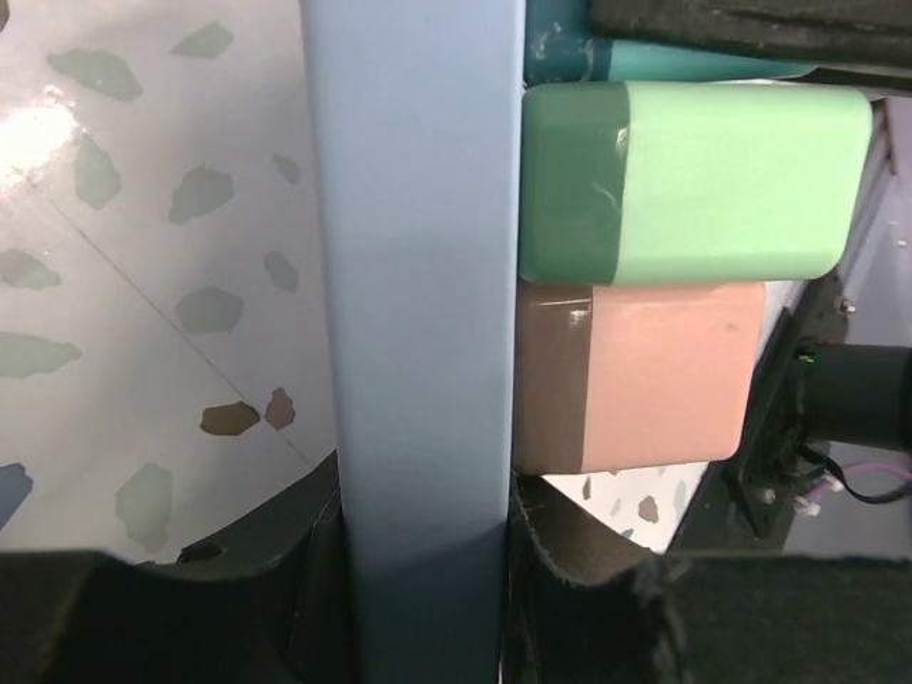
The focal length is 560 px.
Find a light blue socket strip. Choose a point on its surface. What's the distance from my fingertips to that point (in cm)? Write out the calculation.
Where the fingertips would meet: at (434, 438), depth ≈ 14.8 cm
Light blue socket strip: at (416, 81), depth ≈ 6.7 cm
Forward = object depth - fingertip depth = 6.7 - 14.8 = -8.1 cm
Right of the fingertips ≈ 0.2 cm
Down from the fingertips ≈ -5.6 cm
Total distance = sqrt(forward^2 + right^2 + down^2) = sqrt((-8.1)^2 + 0.2^2 + (-5.6)^2) = 9.8 cm
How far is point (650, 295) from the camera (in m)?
0.092
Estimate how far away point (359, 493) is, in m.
0.085
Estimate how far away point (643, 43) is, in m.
0.075
